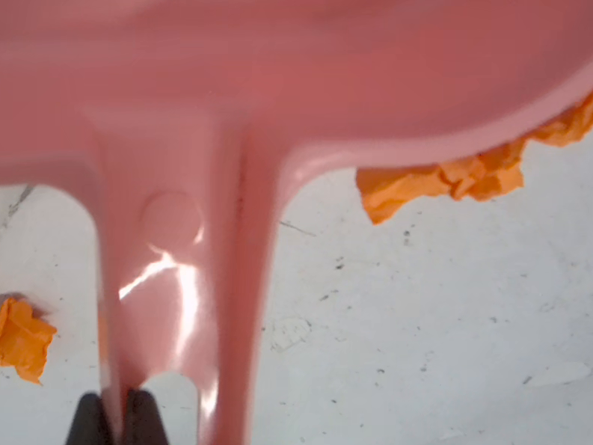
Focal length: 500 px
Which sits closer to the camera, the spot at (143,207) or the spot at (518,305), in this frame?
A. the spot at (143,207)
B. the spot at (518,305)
A. the spot at (143,207)
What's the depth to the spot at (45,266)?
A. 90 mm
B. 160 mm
B. 160 mm
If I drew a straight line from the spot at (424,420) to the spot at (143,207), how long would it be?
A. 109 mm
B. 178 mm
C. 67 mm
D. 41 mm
B. 178 mm
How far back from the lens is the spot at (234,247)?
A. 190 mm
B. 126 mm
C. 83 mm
C. 83 mm
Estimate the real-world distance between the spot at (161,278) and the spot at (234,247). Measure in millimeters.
13 mm
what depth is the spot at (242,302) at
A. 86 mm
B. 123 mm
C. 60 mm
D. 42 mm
A. 86 mm
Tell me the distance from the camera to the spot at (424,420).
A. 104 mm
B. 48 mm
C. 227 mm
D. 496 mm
C. 227 mm
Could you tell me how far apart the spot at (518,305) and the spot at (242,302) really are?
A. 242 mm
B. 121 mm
B. 121 mm
